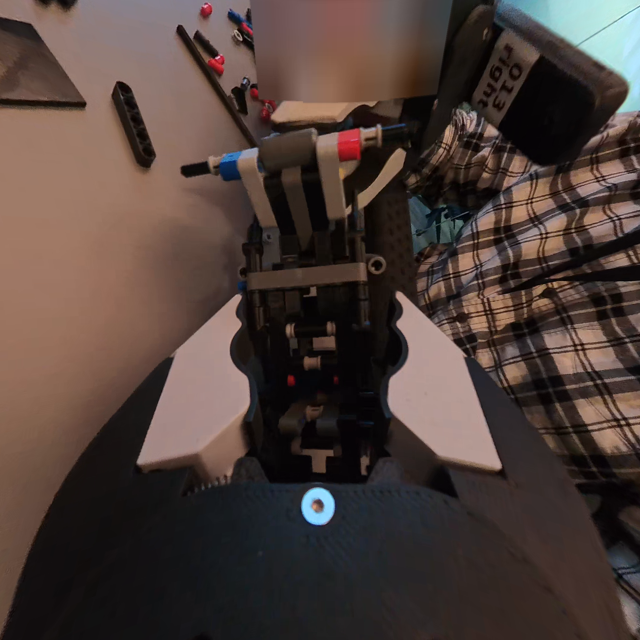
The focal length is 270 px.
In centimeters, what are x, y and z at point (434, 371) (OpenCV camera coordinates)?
(3.6, 1.6, 8.4)

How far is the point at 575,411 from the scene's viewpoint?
9.33 inches

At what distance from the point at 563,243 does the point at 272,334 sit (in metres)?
0.332

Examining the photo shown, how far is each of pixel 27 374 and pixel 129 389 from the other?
0.106 ft

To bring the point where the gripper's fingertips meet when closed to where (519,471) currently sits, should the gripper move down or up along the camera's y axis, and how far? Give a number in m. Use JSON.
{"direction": "down", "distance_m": 0.048}

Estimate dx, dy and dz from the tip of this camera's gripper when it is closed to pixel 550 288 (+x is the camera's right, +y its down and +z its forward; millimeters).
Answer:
(237, -17, 125)

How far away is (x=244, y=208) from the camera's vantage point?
0.188m

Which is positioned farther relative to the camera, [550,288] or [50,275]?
[550,288]

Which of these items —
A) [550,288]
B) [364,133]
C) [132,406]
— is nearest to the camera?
[132,406]

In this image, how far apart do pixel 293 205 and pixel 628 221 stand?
0.349m

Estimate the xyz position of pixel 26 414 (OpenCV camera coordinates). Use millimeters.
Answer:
(-103, 33, 94)

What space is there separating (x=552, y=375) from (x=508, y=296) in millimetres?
89

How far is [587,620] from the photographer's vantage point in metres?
0.040

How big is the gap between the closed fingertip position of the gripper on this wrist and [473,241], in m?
0.270

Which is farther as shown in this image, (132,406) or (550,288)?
(550,288)

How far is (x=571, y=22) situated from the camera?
2130mm

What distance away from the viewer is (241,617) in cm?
3.8

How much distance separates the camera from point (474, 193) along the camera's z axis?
0.394 meters

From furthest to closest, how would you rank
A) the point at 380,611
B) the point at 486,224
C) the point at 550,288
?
the point at 486,224 → the point at 550,288 → the point at 380,611

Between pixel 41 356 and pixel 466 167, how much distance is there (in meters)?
0.474

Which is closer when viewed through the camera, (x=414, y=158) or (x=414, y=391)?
(x=414, y=391)

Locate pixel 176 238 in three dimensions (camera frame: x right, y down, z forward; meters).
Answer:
(-0.079, -0.045, 0.147)

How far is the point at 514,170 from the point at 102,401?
0.474m

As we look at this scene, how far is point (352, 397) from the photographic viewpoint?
0.408 feet

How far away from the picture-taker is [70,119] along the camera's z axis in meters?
0.122

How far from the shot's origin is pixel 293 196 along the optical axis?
0.367 feet

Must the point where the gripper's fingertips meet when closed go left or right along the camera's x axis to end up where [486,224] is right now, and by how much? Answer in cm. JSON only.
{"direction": "right", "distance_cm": 20.2}
